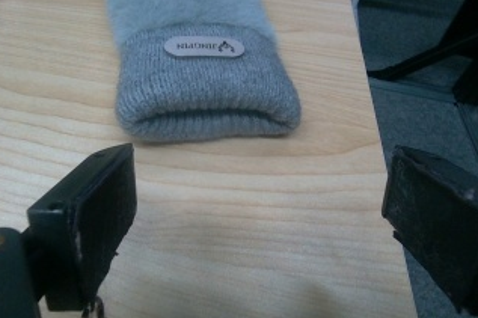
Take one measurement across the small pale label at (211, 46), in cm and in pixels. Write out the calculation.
True span ≈ 3.8 cm
Opposite edges: (165, 46), (243, 46)
Apparent span = 243 - 165 = 78 px
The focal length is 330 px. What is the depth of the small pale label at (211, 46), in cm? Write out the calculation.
Distance = focal length * true span / apparent span = 330 * 3.8 / 78 = 16.1 cm
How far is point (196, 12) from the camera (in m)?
0.179
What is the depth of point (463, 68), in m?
1.282
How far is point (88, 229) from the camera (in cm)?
6.9
